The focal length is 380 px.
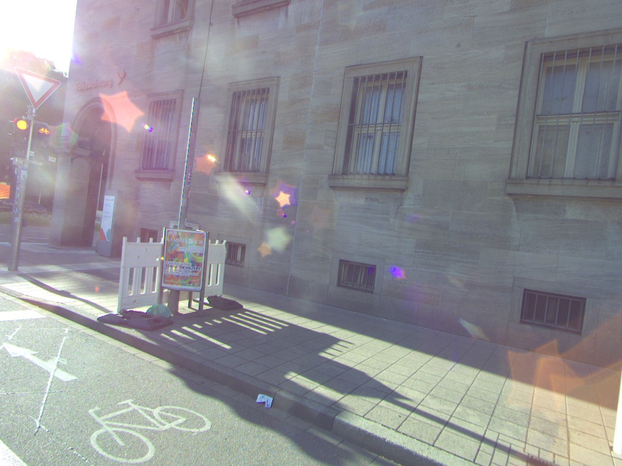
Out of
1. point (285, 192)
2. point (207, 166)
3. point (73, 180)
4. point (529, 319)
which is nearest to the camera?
point (529, 319)

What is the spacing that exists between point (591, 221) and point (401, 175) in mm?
3054

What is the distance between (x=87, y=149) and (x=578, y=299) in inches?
608

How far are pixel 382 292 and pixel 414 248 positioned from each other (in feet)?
3.37

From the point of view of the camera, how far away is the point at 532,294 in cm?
597

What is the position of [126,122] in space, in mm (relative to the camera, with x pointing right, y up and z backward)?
(-5737, 3301, -12228)

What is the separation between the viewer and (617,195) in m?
5.31

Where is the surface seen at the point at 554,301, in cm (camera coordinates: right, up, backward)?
(380, -103, -584)

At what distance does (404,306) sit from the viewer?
693 centimetres

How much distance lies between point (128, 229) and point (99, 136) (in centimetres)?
521

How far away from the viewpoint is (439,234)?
672 centimetres

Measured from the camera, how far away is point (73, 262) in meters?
10.4

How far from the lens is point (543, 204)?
19.3ft

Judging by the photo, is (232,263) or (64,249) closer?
(232,263)

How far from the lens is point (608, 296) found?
17.6ft

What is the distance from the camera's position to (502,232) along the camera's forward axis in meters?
6.16

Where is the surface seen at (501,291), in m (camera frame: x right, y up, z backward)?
(3.09, -0.91, -6.10)

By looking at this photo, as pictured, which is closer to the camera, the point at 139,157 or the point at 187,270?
the point at 187,270

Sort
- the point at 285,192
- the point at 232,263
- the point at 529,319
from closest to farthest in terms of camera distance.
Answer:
1. the point at 529,319
2. the point at 285,192
3. the point at 232,263

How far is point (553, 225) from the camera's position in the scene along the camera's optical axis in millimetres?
5791

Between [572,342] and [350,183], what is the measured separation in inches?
177

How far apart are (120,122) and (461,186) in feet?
35.0

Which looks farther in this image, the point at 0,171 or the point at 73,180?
the point at 0,171
